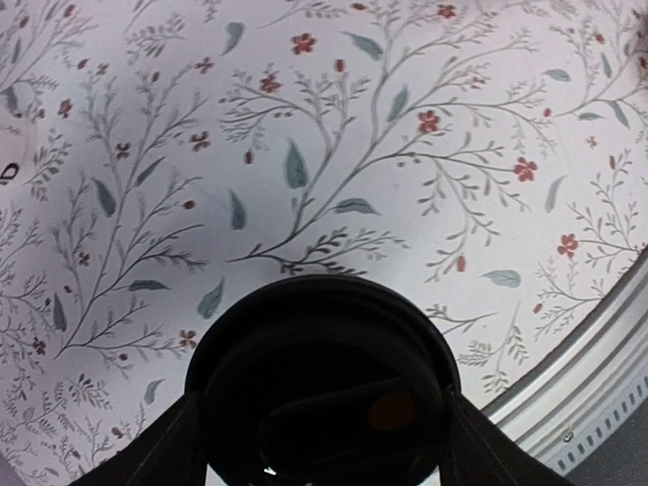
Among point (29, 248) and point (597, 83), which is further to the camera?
point (29, 248)

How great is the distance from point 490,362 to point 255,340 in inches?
7.44

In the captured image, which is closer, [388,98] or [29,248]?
[388,98]

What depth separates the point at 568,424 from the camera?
0.206m

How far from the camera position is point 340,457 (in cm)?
8.9

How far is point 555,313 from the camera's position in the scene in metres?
0.203

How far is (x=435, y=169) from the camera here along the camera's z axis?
203mm

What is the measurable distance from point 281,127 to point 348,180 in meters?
0.054

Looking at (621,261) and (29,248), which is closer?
(621,261)

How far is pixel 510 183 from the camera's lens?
0.201 meters

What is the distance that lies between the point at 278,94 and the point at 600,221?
0.247 m

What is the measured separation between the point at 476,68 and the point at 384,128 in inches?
3.16

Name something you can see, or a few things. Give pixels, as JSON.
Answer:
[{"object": "lid", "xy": [324, 376]}]

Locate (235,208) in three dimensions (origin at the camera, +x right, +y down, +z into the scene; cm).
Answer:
(-5.4, -1.9, 21.1)

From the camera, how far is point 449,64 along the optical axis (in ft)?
0.650

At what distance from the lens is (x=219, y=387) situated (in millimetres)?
86

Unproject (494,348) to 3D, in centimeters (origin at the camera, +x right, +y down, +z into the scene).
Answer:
(11.8, 7.5, 20.7)

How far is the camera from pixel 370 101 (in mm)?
203
